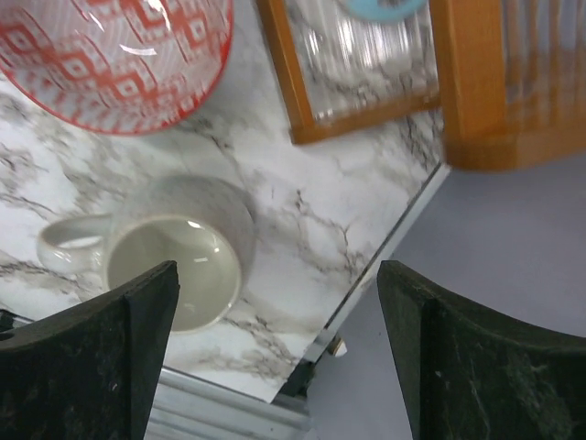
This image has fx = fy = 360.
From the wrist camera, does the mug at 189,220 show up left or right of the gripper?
left
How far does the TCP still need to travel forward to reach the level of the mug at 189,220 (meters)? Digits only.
0.044
